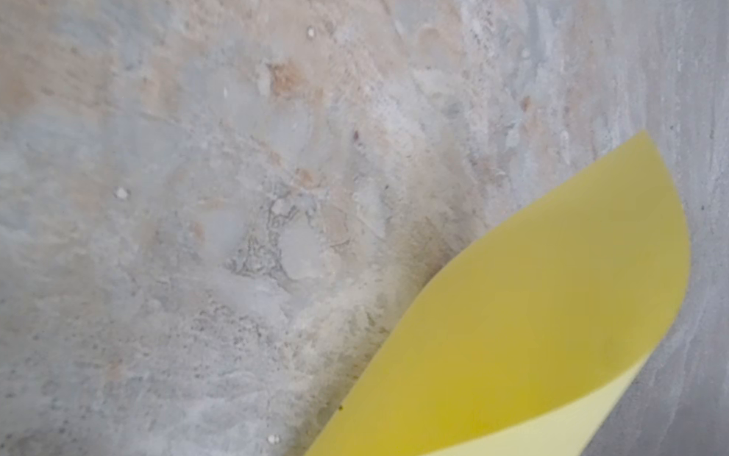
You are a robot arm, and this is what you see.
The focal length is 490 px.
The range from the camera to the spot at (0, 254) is 0.060 meters.
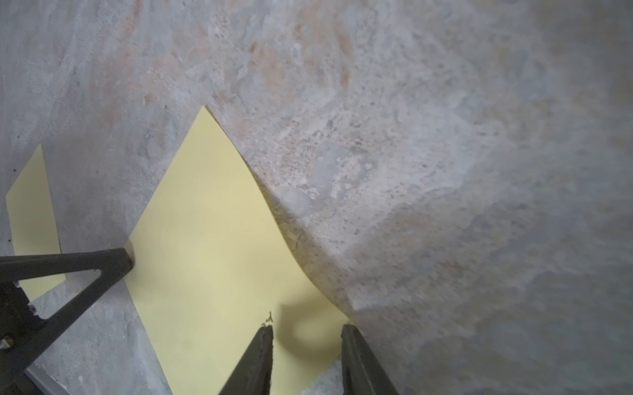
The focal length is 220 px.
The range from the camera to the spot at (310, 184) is 0.104 meters.
